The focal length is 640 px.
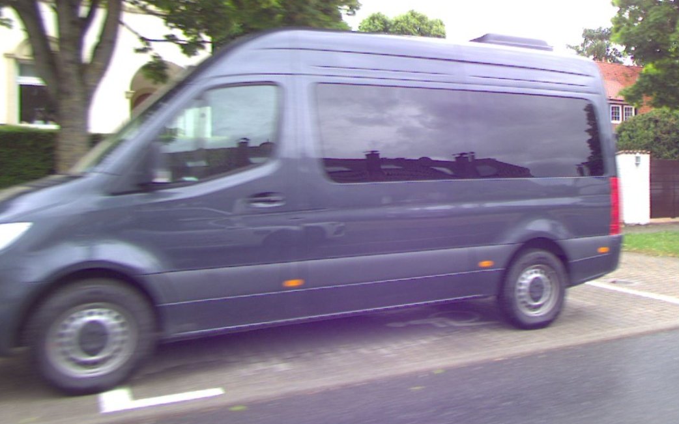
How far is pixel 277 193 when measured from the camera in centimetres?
506

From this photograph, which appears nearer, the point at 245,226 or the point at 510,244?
the point at 245,226

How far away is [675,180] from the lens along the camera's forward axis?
1841cm

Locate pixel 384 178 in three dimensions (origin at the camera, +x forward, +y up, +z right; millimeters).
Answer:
(5272, 261, 373)

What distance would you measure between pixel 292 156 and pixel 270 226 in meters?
0.55

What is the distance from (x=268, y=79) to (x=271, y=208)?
959 mm

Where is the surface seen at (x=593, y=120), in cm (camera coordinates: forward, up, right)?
(615, 88, 255)

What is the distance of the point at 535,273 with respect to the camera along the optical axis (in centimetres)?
579

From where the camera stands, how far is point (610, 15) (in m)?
12.2

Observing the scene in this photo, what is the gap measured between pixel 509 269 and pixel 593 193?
124cm

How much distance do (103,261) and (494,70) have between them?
3486mm

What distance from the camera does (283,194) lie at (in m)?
5.13

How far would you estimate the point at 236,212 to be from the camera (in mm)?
4840

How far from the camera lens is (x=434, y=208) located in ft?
18.0

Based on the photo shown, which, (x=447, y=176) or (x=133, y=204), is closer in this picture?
(x=133, y=204)

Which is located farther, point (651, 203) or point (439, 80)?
point (651, 203)

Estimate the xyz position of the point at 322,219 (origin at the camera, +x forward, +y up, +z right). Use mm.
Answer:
(5122, -54, -115)

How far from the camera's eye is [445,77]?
5.61 metres

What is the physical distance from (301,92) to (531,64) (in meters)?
2.37

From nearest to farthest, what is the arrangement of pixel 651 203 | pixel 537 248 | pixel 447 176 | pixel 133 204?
pixel 133 204 < pixel 447 176 < pixel 537 248 < pixel 651 203

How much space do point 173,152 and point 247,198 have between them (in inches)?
23.3

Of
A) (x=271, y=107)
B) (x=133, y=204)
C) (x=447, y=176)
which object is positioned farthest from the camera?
(x=447, y=176)

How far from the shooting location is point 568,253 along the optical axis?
6.06m
